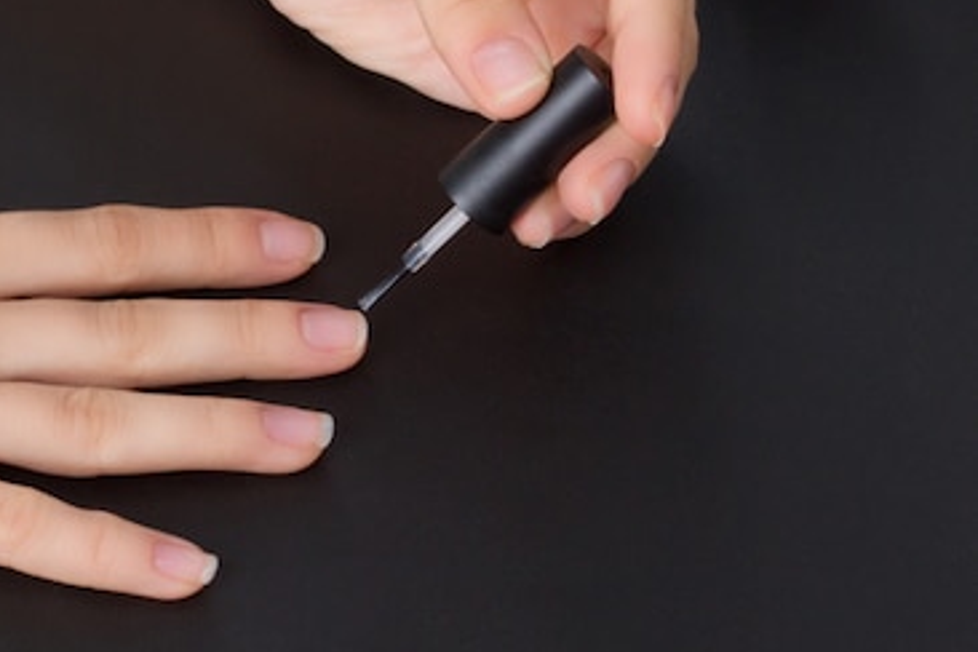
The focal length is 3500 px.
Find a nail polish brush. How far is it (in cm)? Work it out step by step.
Pixel: (514, 161)
Opposite edges: (362, 308), (607, 68)
Size in pixels = √((607 - 362)² + (308 - 68)²) = 343 px
Actual size ≈ 6.5 cm
Depth = focal length · actual size / size in pixels = 3500 · 6.5 / 343 = 66.3 cm
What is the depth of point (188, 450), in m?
0.651
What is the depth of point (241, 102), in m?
0.711
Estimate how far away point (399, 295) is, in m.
0.679
